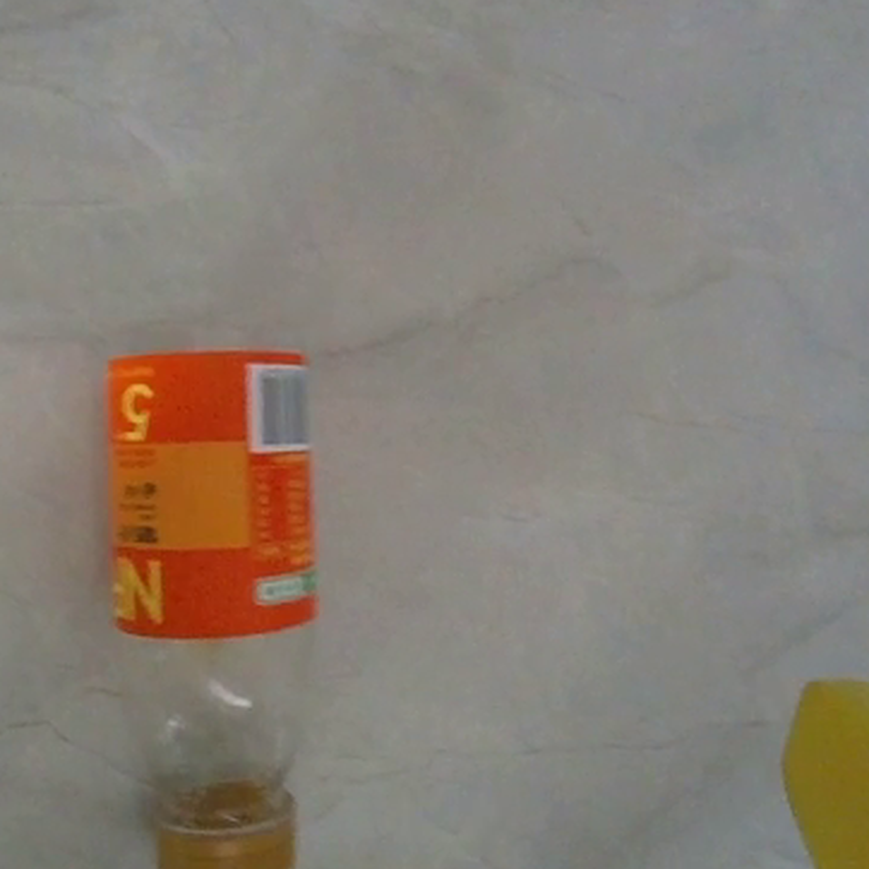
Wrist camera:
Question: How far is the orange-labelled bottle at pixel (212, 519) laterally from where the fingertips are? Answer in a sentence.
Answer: To line the gripper up with the orange-labelled bottle at pixel (212, 519), it needs to move 25 millimeters to the left.

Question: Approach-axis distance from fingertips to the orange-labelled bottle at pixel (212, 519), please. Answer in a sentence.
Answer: The forward offset of the orange-labelled bottle at pixel (212, 519) from the gripper's fingertips along the approach axis is 136 millimeters.

